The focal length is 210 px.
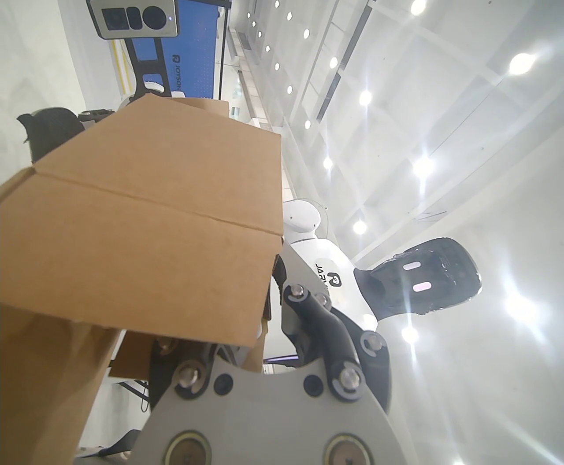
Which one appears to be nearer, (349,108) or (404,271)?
(404,271)

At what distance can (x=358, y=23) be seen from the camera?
4.029 m

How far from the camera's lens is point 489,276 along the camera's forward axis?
118.45 inches

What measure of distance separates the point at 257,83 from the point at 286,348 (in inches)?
321.90

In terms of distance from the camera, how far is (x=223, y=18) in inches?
83.42

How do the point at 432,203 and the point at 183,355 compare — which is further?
the point at 432,203

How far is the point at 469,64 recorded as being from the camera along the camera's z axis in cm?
299.7

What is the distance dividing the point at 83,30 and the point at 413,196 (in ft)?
17.060

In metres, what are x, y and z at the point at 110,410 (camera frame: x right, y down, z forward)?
(-1.308, 1.431, 1.587)

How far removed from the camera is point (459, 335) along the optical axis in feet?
10.441

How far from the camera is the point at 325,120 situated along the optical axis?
5.450 metres

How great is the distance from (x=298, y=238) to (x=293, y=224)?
3.9 centimetres

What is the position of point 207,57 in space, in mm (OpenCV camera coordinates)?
(-727, -2094, 2355)

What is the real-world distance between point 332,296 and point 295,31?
740.9 cm

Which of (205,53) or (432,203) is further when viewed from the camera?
(432,203)

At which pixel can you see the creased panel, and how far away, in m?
(145, 219), 0.062 m

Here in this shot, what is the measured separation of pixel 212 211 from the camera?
0.071 meters

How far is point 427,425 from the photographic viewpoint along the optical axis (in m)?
3.370
